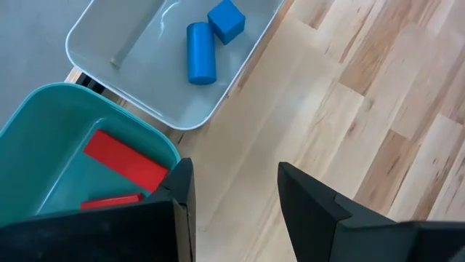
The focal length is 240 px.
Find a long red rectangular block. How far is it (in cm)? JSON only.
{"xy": [112, 153], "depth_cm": 25.3}
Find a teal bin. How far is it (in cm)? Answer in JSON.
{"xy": [54, 178], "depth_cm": 25.7}
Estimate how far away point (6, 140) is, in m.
0.197
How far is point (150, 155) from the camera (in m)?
0.266
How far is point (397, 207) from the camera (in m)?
0.273
